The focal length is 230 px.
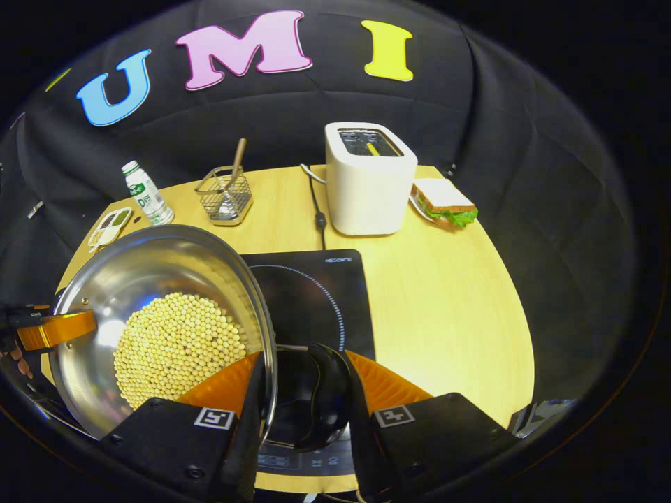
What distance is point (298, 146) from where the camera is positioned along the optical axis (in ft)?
2.138

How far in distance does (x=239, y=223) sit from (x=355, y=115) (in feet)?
1.723

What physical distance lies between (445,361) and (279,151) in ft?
2.476

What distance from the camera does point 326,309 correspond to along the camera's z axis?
0.848 ft

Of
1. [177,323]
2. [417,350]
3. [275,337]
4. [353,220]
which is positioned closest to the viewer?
[177,323]

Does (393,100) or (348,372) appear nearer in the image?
(348,372)

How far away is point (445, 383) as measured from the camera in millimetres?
225

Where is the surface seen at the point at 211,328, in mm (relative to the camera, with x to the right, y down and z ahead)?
(-109, 80, 167)

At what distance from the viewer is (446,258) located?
1.199 feet

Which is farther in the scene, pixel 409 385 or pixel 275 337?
pixel 275 337

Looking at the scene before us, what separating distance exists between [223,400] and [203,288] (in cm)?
14.6

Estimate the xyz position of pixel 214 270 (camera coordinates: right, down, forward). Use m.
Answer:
(-0.101, 0.018, 0.168)

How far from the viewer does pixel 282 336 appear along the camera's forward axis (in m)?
0.232

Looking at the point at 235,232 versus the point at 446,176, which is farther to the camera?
the point at 446,176

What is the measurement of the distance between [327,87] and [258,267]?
0.619 m

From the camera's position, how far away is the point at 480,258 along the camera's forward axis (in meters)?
0.361

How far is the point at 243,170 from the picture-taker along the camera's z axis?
2.244ft

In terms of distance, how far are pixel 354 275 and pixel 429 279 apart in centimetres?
13.8

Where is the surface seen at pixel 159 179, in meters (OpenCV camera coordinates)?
(-0.642, -0.318, 0.606)

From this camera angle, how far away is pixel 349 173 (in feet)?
0.960

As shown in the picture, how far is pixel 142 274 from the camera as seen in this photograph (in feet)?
0.566

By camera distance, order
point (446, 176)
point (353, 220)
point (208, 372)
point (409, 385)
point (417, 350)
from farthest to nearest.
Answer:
point (446, 176) > point (353, 220) > point (417, 350) > point (208, 372) > point (409, 385)

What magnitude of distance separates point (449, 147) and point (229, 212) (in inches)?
32.51
